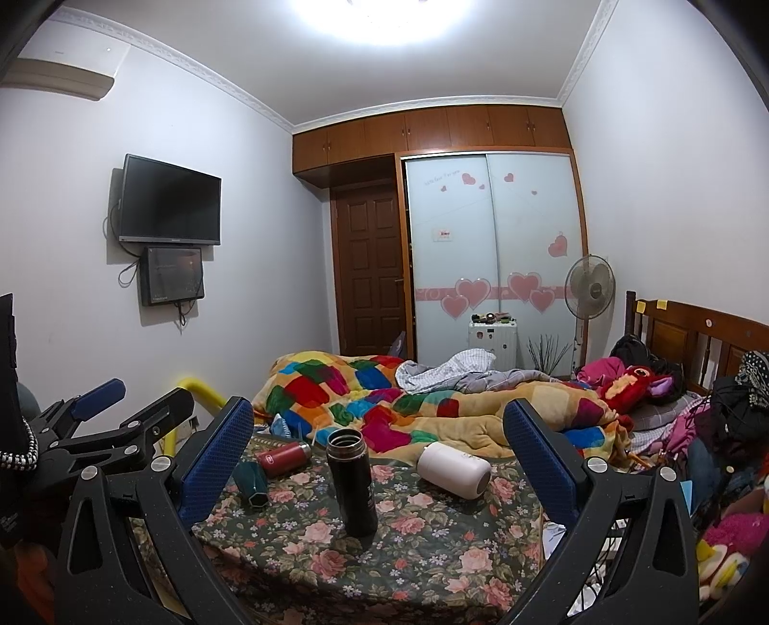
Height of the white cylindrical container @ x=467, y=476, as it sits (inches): 3.4
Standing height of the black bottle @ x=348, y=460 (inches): 7.9
